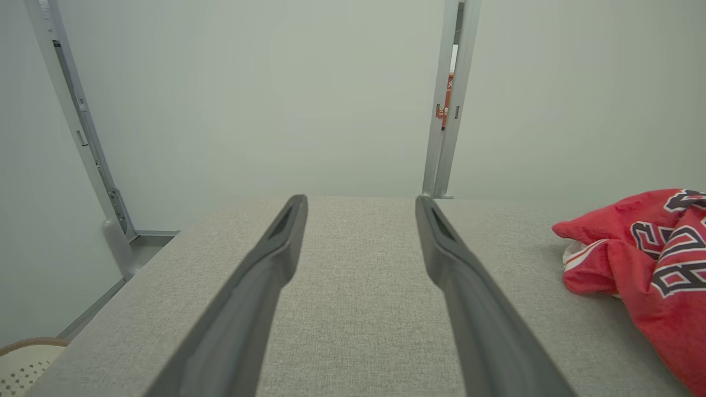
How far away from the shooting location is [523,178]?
0.79 m

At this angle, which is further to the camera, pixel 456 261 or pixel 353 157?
pixel 353 157

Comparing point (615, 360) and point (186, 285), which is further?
point (186, 285)

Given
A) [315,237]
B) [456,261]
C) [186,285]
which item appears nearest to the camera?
[456,261]

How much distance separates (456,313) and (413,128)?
70.5cm

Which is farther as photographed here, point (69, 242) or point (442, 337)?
point (69, 242)

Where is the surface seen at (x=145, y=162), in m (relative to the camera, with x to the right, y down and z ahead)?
(-0.619, -0.080, 0.790)

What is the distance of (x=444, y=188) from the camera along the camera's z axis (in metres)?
0.81

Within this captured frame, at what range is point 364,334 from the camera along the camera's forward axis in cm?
24.1

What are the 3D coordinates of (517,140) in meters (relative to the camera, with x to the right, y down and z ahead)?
(0.458, -0.135, 0.737)

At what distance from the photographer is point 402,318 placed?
25.5cm

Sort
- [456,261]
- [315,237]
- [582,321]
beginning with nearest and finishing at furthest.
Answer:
[456,261] → [582,321] → [315,237]

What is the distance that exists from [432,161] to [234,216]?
55.2cm

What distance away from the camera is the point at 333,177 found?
0.80 meters

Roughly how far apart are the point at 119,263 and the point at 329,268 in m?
0.68

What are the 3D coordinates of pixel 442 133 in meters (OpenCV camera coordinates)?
(0.250, -0.156, 0.741)

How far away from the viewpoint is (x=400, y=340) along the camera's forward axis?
0.24 metres

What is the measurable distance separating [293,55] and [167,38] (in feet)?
1.03

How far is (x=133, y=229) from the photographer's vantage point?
893mm

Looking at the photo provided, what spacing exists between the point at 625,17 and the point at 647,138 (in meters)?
0.35

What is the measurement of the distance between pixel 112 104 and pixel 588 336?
3.502 ft

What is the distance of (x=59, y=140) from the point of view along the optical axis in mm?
515

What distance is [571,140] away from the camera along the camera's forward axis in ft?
2.40
